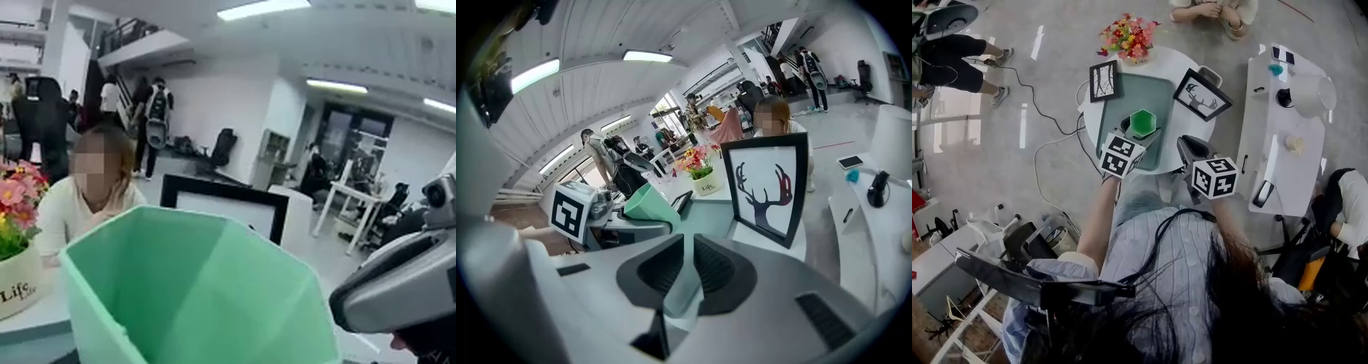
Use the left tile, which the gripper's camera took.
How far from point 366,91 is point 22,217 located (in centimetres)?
515.8

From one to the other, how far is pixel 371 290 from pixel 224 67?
5.493 meters

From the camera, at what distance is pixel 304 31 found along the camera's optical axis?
136.23 inches

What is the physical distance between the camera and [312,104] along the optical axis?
18.732 ft

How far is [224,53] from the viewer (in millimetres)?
4943

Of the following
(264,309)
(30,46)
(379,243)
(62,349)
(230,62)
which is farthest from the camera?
(230,62)

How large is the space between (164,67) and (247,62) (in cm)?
215.3

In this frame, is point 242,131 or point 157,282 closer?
point 157,282

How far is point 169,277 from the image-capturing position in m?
0.085

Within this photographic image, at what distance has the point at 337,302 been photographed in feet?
0.414

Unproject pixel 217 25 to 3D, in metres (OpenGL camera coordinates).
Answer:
(-0.064, 2.602, -3.722)

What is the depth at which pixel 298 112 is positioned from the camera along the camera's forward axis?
543.4cm

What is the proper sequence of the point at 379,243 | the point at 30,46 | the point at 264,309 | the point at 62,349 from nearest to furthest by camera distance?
the point at 264,309
the point at 62,349
the point at 30,46
the point at 379,243

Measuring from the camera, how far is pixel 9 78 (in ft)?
6.558

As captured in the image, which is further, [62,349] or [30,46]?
[30,46]

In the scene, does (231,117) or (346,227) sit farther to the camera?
(231,117)

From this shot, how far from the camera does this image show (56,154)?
1558 millimetres

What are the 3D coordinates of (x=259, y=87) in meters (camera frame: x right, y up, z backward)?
(0.658, 1.870, -4.736)

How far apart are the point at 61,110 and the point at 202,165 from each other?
3922 millimetres

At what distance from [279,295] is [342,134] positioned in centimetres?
613.5

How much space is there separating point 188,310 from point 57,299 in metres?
0.272

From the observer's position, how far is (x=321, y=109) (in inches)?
227.21

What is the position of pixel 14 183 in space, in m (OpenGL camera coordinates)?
(-0.202, 0.009, -0.171)
